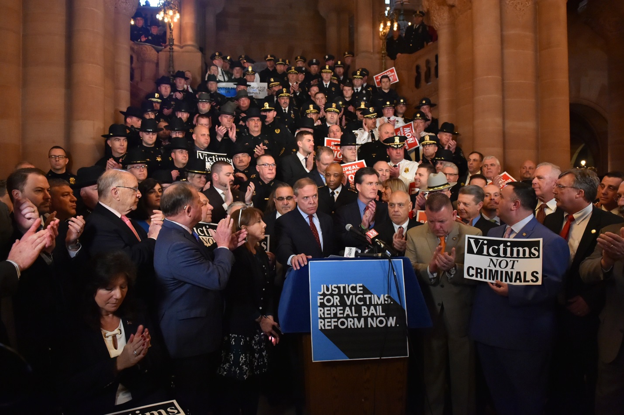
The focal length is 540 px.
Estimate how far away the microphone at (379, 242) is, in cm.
406.2
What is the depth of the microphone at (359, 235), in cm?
402.0
